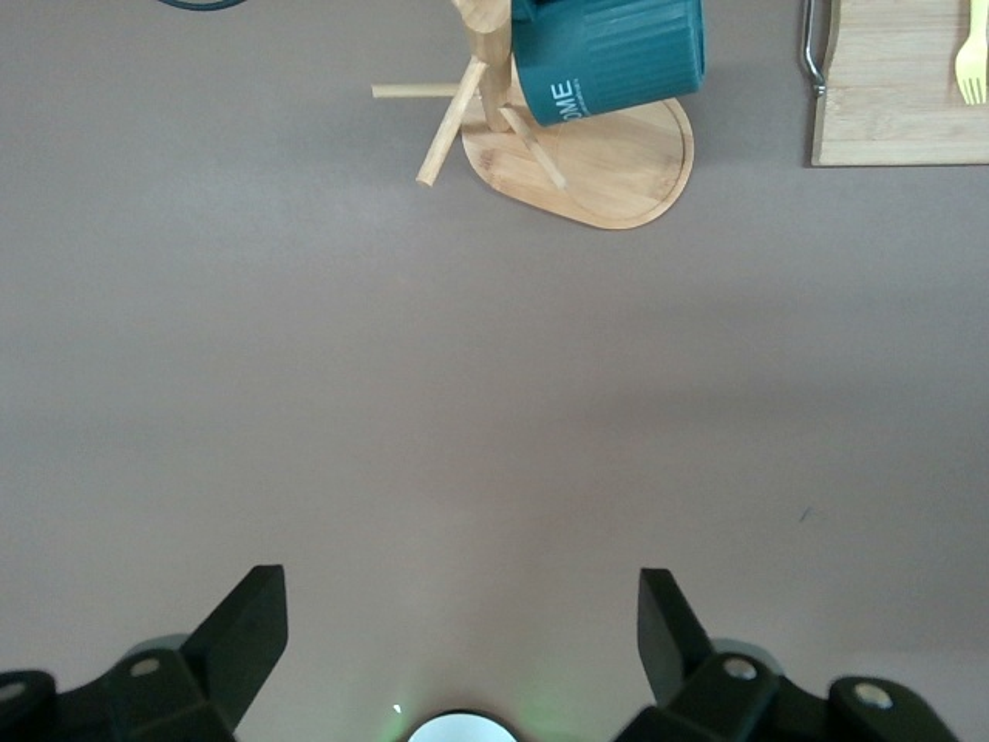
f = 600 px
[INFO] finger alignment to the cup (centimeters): right by 7.2, up by 22.2
